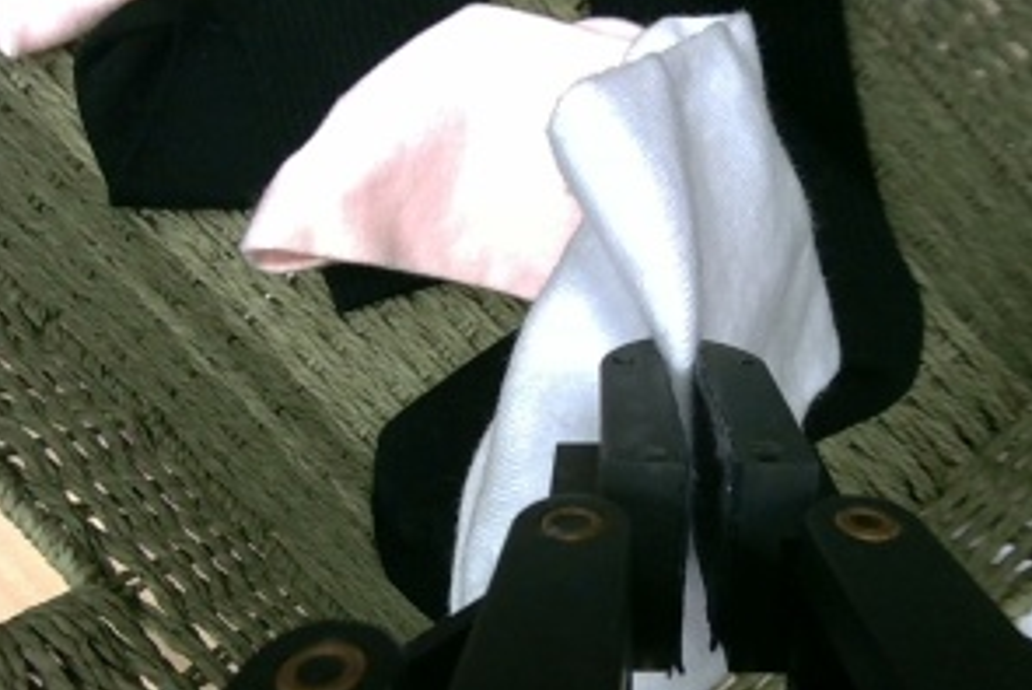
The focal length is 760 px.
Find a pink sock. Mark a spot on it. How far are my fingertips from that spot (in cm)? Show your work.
Where the fingertips would meet: pixel (671, 401), depth ≈ 11.2 cm
Pink sock: pixel (418, 190), depth ≈ 21.2 cm
Forward = object depth − fingertip depth = 21.2 − 11.2 = 10.0 cm
Right of the fingertips ≈ -6.3 cm
Down from the fingertips ≈ -5.3 cm
Straight-line distance = √(forward² + right² + down²) = √(10.0² + (-6.3)² + (-5.3)²) = 13.0 cm
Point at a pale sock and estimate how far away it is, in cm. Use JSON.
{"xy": [687, 267], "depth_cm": 11.4}
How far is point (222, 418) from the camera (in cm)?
24.2
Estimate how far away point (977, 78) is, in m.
0.212
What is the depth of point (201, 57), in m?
0.221
